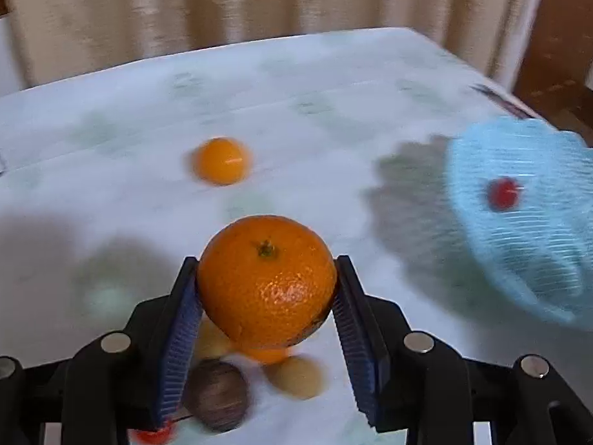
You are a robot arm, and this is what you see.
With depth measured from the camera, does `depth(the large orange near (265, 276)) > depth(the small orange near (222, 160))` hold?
no

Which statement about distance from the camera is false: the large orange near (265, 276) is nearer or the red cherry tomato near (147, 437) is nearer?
the red cherry tomato is nearer

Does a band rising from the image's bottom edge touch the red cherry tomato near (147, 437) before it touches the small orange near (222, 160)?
yes

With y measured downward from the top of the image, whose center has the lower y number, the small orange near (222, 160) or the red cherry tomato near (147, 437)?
the small orange

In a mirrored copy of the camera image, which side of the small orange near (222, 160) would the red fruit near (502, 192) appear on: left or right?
left

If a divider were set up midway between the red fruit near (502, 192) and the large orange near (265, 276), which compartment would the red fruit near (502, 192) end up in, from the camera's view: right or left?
right

